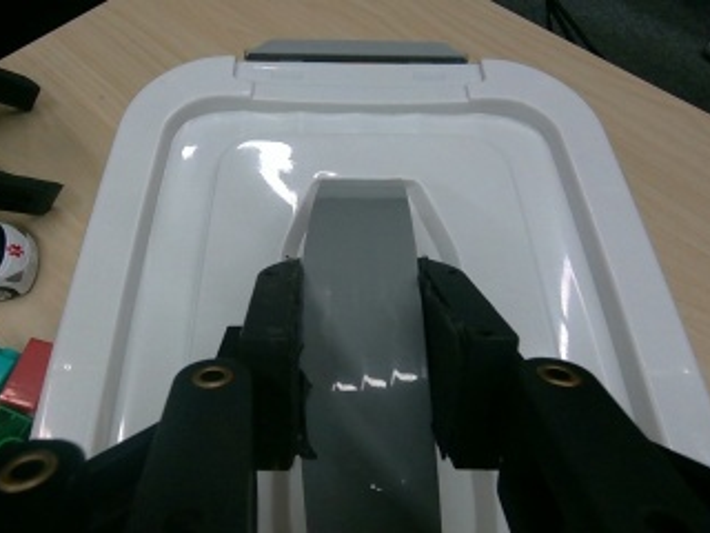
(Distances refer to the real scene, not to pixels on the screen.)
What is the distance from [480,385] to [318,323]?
0.106ft

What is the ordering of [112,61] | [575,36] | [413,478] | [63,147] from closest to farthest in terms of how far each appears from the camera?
[413,478] < [63,147] < [112,61] < [575,36]

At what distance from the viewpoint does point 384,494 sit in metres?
0.08

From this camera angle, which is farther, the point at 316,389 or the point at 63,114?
the point at 63,114

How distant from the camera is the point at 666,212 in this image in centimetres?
32.4

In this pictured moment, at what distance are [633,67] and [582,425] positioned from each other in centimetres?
152.2

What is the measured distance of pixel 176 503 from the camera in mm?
48

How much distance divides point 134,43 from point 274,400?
0.38 m

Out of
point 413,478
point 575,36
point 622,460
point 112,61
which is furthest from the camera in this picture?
point 575,36

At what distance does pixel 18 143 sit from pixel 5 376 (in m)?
0.18

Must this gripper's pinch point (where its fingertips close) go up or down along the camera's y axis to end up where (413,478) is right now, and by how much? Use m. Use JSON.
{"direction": "down", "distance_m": 0.028}

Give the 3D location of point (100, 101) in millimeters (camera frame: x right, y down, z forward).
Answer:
(-185, -121, 335)

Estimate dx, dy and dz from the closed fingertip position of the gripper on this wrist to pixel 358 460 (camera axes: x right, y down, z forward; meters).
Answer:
(0.001, 0.026, -0.028)

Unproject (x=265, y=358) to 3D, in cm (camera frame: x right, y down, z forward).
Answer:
(-1.4, 1.4, 7.5)

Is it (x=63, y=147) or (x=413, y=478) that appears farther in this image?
(x=63, y=147)

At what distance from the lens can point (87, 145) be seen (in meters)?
0.32

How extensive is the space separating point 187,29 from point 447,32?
0.680ft

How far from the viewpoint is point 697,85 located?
129.1 centimetres

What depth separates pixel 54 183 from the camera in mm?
276

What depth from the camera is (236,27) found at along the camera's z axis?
0.38 metres

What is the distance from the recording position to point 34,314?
0.26 m

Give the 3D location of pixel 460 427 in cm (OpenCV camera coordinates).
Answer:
(1.7, 2.7, 8.1)

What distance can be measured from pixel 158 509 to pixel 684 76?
160.4 cm

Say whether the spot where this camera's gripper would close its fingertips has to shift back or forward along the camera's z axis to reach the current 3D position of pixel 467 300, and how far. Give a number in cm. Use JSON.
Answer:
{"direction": "back", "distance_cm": 2.3}

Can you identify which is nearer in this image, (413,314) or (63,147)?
(413,314)

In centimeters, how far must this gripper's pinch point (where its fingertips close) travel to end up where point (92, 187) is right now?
26.1

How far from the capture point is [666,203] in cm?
32.7
